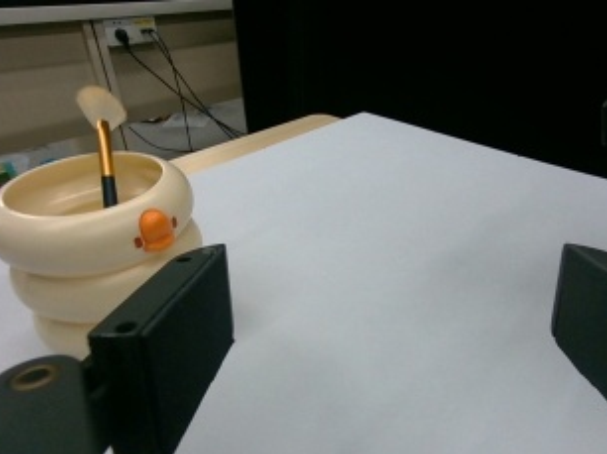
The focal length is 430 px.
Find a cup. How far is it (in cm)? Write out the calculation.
Position in the image: (82, 250)
Endpoints: (12, 288), (190, 187)
Size in the image = sqrt((190 - 12)^2 + (288 - 187)^2) = 205 px
Physical size ≈ 10.5 cm
Depth = focal length * physical size / size in the image = 430 * 10.5 / 205 = 22.0 cm
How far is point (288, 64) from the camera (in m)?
1.41
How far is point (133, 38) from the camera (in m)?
1.40
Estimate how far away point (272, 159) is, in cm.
50.8
